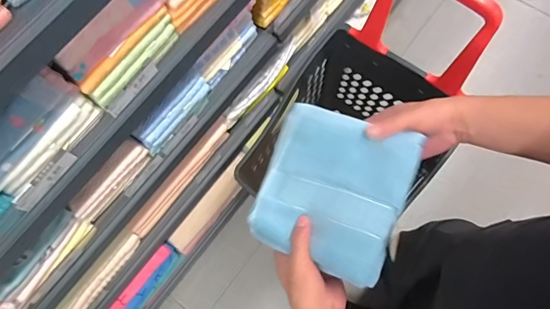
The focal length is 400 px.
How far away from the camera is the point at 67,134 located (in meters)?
0.57

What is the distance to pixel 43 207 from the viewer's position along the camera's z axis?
611 mm

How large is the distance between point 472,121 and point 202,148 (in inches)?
28.39

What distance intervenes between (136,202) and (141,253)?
29.8 cm

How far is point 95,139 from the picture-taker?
64.0 centimetres

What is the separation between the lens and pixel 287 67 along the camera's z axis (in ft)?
3.98

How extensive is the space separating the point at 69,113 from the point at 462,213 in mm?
1429

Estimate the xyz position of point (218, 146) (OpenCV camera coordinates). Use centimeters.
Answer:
(-15.9, -2.2, 111.6)

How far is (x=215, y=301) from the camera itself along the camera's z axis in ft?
4.86

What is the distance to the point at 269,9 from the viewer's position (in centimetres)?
91.5

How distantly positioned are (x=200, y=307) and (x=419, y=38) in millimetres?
1413

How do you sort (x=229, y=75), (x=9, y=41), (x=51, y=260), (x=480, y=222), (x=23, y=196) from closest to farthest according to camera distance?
(x=9, y=41) → (x=23, y=196) → (x=51, y=260) → (x=229, y=75) → (x=480, y=222)

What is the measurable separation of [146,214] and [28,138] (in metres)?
0.54

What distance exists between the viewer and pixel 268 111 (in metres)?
1.24

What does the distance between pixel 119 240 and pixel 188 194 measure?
9.24 inches

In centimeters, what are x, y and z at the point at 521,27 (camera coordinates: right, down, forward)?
(117.6, -60.3, 190.2)

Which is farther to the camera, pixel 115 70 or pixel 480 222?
pixel 480 222

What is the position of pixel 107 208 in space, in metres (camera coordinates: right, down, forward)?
(-0.337, 0.108, 0.794)

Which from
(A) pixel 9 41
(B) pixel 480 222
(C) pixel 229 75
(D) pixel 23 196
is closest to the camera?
(A) pixel 9 41

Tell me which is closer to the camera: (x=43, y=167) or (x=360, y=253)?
(x=360, y=253)

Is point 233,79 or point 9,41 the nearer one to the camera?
point 9,41

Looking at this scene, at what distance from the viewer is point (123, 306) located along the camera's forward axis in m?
1.16

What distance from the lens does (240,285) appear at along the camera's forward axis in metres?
1.53
